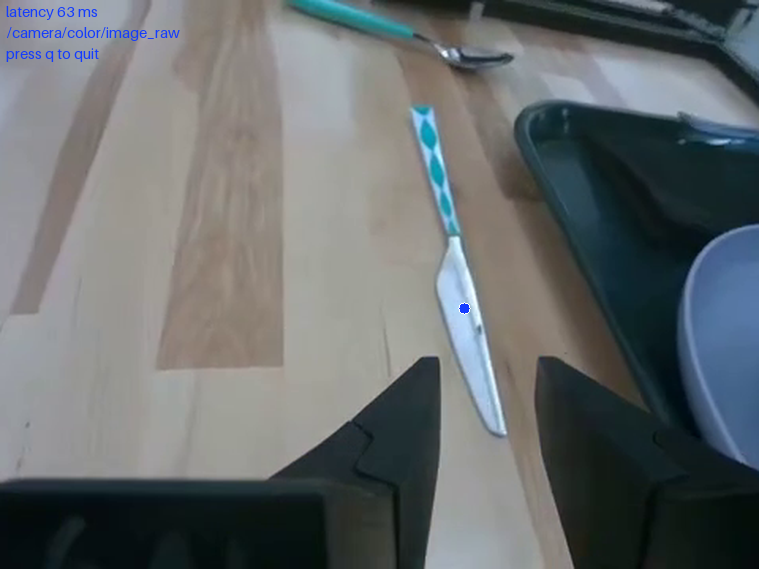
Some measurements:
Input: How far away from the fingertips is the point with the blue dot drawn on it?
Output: 13.6 cm
